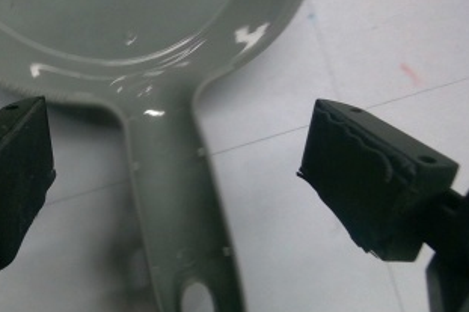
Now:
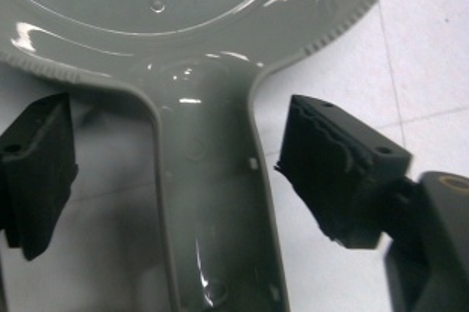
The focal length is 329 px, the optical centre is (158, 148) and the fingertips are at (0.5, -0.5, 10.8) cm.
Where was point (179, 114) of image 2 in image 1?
[144, 124]
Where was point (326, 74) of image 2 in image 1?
[274, 80]
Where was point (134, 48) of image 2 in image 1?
[112, 73]
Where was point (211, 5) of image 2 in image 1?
[173, 34]
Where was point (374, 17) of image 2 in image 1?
[310, 30]
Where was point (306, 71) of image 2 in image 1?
[255, 78]
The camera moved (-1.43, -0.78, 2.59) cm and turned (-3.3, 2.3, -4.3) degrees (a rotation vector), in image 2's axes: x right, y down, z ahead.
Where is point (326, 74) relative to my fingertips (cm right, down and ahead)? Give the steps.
Same point in image 1: (274, 80)
Lens distortion: small
With the camera's turn undone = (274, 80) rotated by (3.3, -2.3, 4.3) degrees = (266, 70)
Parallax in x = 266 - 326 = -60 px
Pixels from centre = 266 - 158 = 108 px
Depth = (focal length * move right - pixels from centre * move ahead) / parallax = (329 * (-1.43) - 108 * 2.59) / (-60) = (-470.47 - 279.72) / (-60) = -750.19 / (-60) = 12.5 cm
Right of the camera = (x - centre x) * depth / focal length = (326 - 158) * 12.5 / 329 = 6.4 cm
Down from the camera = (y - centre y) * depth / focal length = (74 - 148) * 12.5 / 329 = -2.8 cm
Offset = (right, down, depth) - fingertips = (6.4, -2.8, 12.5) - (0.5, -0.5, 10.8) = (5.9, -2.3, 1.7) cm
Is that point where the fingertips would close? no
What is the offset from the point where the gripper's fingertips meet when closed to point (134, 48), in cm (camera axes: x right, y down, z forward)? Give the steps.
Same point in image 1: (112, 73)
Lens distortion: small
With the camera's turn undone = (112, 73) rotated by (3.3, -2.3, 4.3) degrees = (104, 48)
Parallax in x = 104 - 134 = -30 px
Pixels from centre = 104 - 158 = -54 px
Depth = (focal length * move right - pixels from centre * move ahead) / parallax = (329 * (-1.43) - (-54) * 2.59) / (-30) = (-470.47 - (-139.86)) / (-30) = -330.61 / (-30) = 11.0 cm
Right of the camera = (x - centre x) * depth / focal length = (134 - 158) * 11.0 / 329 = -0.8 cm
Down from the camera = (y - centre y) * depth / focal length = (48 - 148) * 11.0 / 329 = -3.3 cm
Offset = (right, down, depth) - fingertips = (-0.8, -3.3, 11.0) - (0.5, -0.5, 10.8) = (-1.3, -2.8, 0.2) cm
Is that point where the fingertips would close? no
